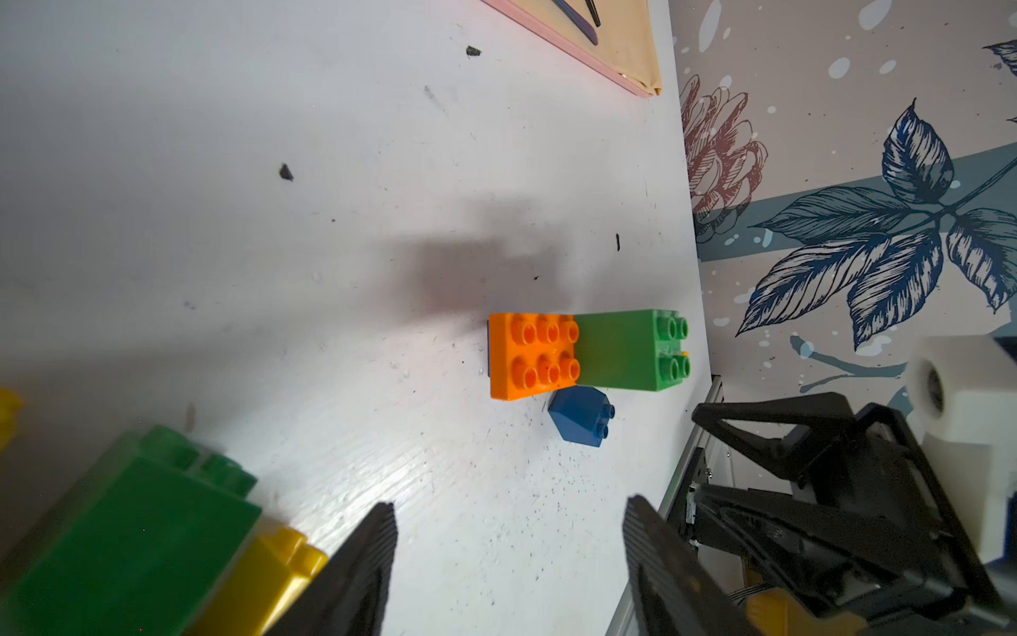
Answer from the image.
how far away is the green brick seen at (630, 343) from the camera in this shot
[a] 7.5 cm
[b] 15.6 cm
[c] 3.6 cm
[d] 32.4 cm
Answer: b
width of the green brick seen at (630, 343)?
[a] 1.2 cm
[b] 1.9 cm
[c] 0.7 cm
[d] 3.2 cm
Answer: d
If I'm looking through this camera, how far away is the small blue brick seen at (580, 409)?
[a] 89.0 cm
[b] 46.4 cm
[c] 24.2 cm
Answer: c
